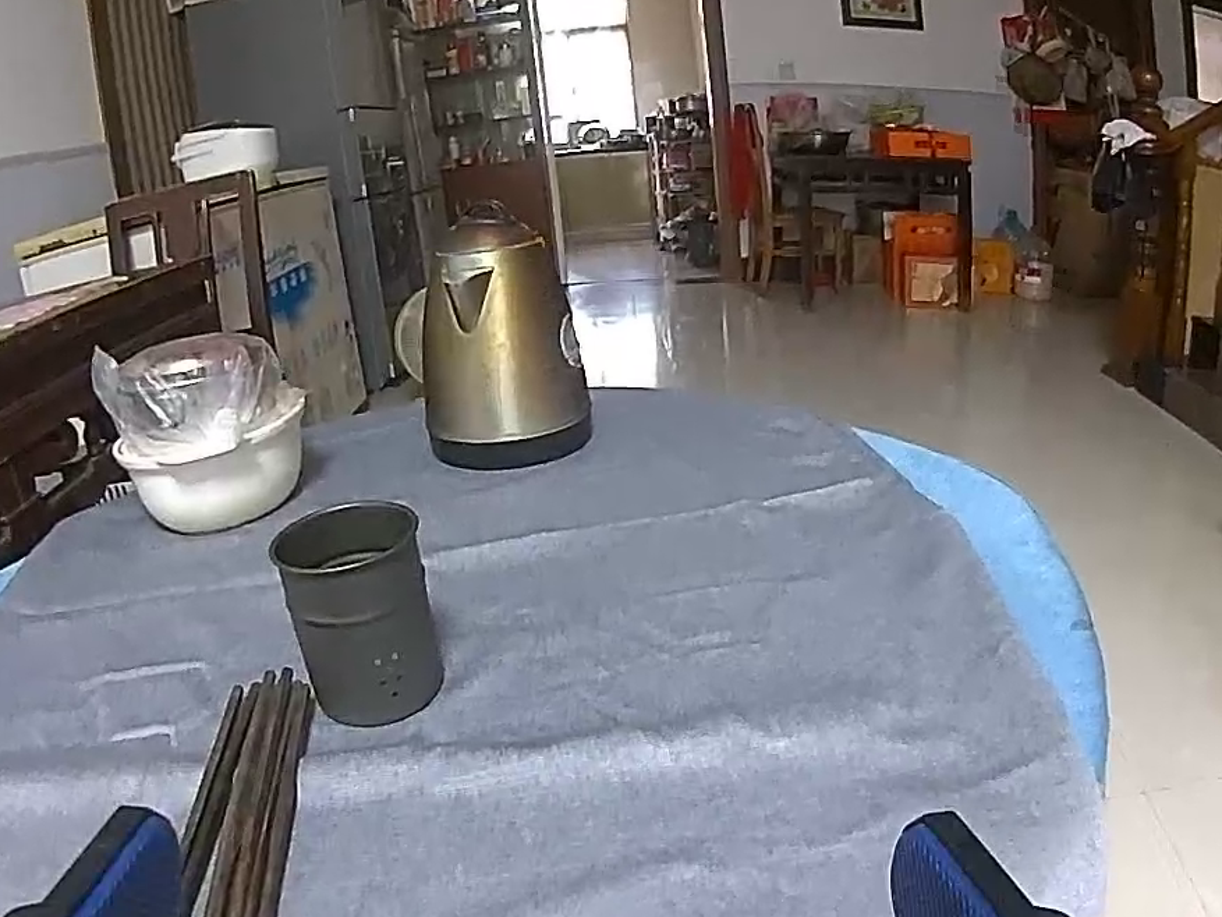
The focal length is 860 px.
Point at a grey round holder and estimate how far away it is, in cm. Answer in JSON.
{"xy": [364, 645], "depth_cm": 43.6}
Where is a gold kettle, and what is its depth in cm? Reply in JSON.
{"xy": [503, 375], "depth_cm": 73.4}
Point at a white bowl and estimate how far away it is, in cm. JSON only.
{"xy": [233, 488], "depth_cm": 69.9}
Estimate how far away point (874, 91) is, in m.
3.900
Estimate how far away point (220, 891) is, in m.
0.351
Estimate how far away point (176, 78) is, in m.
2.638
